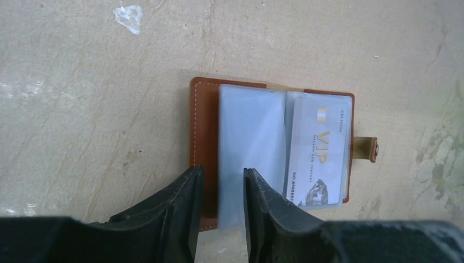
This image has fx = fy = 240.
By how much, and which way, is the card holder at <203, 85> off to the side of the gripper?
Left: 1.3 centimetres.
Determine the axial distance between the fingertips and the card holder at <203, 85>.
4.7 centimetres.
